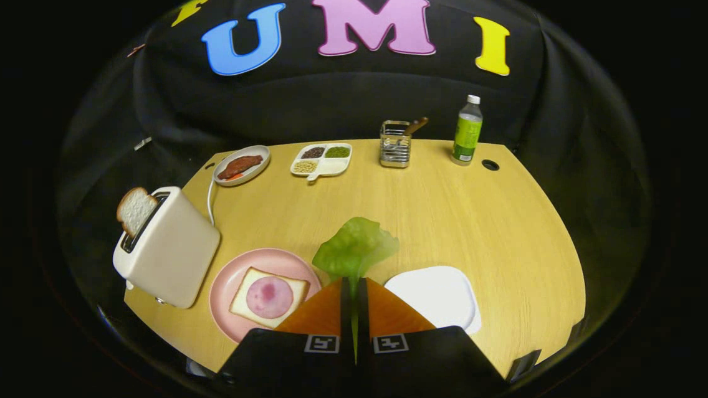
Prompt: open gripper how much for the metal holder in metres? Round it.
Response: approximately 0.07 metres

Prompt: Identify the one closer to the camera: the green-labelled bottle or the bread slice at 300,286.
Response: the bread slice

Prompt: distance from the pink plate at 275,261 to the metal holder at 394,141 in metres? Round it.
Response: approximately 0.39 metres

